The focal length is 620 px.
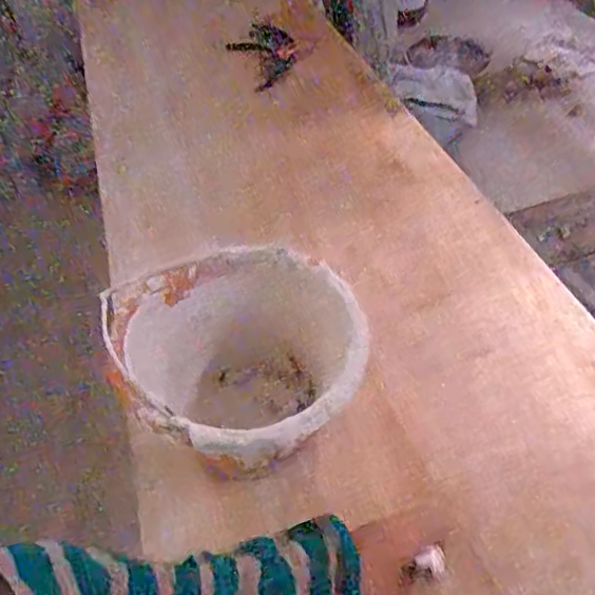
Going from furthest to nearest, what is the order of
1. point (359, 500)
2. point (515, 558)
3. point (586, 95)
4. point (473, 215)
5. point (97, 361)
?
point (586, 95) > point (473, 215) > point (359, 500) > point (515, 558) > point (97, 361)

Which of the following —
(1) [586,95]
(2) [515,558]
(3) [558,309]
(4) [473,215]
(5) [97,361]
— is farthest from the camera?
(1) [586,95]

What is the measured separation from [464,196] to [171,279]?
536mm

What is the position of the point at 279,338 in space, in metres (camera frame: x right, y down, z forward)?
(-0.022, 0.048, 0.737)

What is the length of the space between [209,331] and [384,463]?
0.806 feet

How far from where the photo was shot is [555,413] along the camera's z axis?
2.341 feet

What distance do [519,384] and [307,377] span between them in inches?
9.96

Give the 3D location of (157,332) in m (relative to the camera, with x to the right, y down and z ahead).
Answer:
(-0.156, 0.039, 0.692)

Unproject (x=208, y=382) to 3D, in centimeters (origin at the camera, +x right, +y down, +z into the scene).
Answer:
(-10.7, 10.2, 74.6)

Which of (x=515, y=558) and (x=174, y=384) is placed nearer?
(x=515, y=558)

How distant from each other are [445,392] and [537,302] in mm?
216

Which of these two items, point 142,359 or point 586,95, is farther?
point 586,95

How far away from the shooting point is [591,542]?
0.613m

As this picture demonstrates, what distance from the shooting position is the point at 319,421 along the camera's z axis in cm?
54.4

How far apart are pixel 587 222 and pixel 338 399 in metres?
0.996

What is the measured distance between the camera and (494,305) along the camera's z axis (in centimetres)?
83.5

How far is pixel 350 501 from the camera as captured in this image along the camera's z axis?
67.1 cm

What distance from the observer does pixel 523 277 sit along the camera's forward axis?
877 mm

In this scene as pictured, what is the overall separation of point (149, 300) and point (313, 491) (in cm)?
27.3

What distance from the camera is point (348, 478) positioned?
676 millimetres

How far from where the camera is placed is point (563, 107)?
2.489 meters

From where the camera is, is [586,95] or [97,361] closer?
[97,361]

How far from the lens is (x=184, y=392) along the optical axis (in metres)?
0.741
